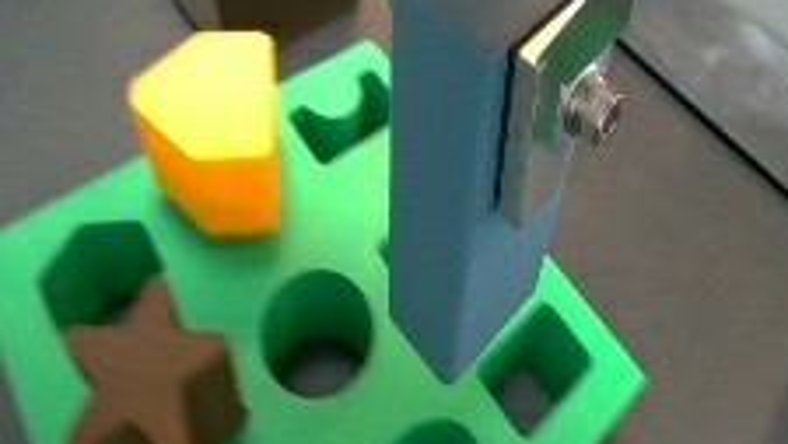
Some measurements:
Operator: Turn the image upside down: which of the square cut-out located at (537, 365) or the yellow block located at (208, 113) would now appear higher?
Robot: the square cut-out
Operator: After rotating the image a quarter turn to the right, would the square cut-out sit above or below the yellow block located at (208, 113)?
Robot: below
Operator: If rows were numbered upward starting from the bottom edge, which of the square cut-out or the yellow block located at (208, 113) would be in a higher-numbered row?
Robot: the yellow block
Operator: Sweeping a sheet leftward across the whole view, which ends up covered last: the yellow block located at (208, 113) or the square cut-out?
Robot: the yellow block
